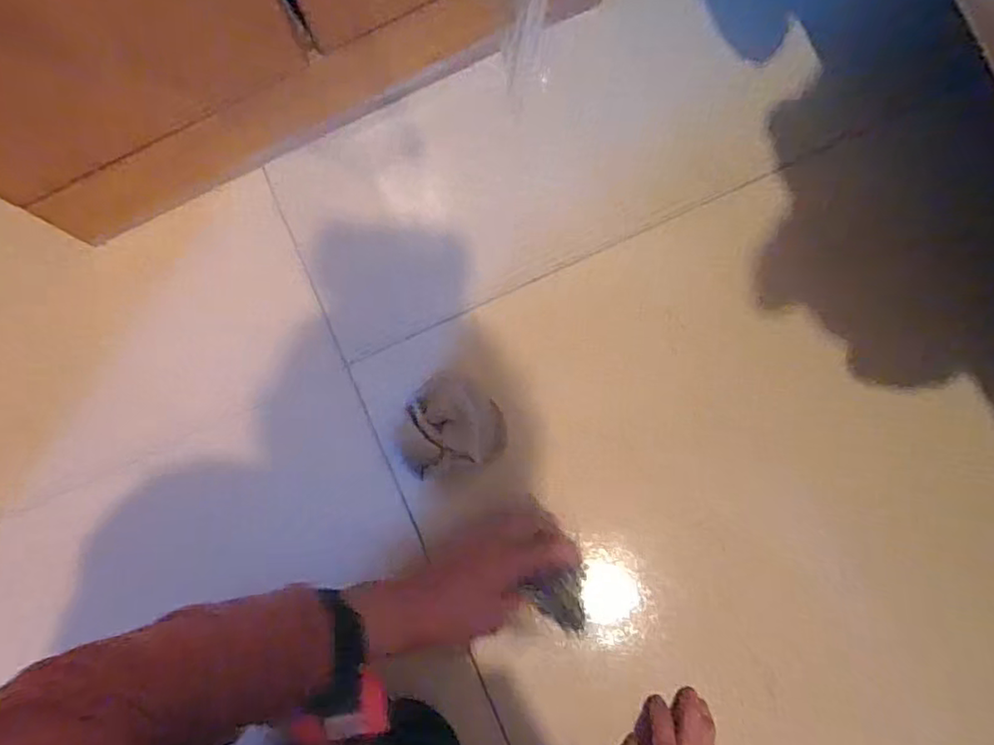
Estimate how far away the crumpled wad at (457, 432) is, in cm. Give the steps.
Edges: (395, 433), (507, 433)
True size ≈ 9.7 cm
Apparent size = 507 - 395 = 112 px
Focal length ≈ 630 px
Depth = focal length * true size / apparent size = 630 * 9.7 / 112 = 54.6 cm
